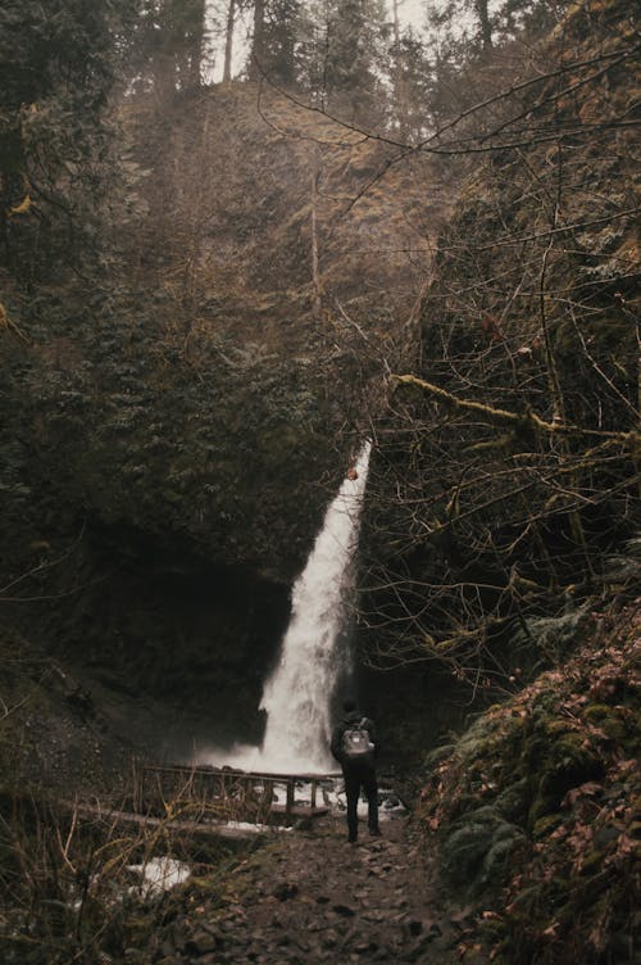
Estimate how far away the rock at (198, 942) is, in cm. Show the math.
Opposite edges: (184, 943), (217, 943)
True size ≈ 24.1 cm
Apparent size = 217 - 184 = 33 px
Focal length ≈ 650 px
Distance from the camera = focal length * true size / apparent size = 650 * 24.1 / 33 = 474.7 cm
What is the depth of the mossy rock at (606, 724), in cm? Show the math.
Opposite edges: (580, 722), (633, 722)
True size ≈ 34.7 cm
Apparent size = 633 - 580 = 53 px
Distance from the camera = focal length * true size / apparent size = 650 * 34.7 / 53 = 425.6 cm
